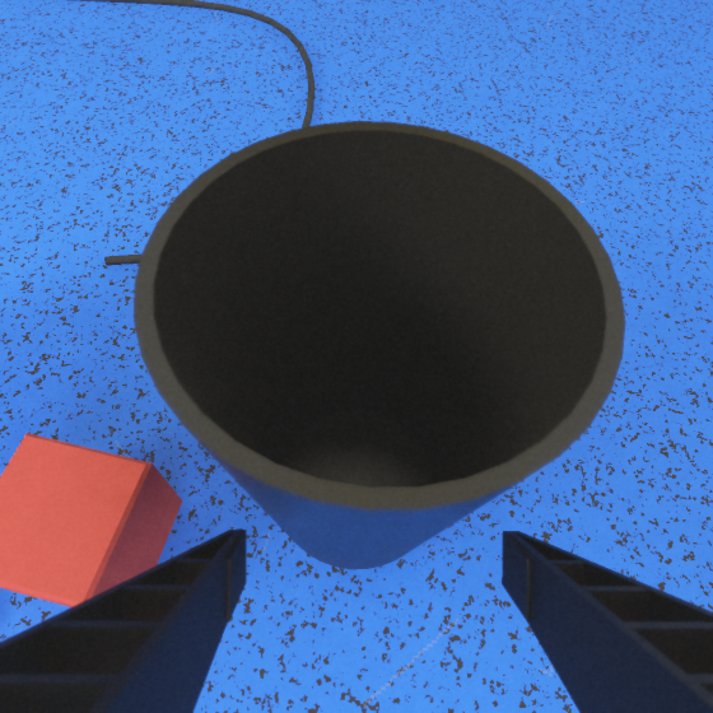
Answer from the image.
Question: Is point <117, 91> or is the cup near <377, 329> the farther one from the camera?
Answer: That's point <117, 91>.

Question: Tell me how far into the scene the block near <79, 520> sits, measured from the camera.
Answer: Close to 0.136 meters.

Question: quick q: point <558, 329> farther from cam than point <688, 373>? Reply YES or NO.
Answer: NO.

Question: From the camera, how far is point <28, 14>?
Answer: Approximately 0.326 meters.

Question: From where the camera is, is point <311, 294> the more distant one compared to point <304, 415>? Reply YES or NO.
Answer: NO.

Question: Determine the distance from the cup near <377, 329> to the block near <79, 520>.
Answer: Around 0.093 meters, point to point.

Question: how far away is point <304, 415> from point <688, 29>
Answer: roughly 0.365 meters

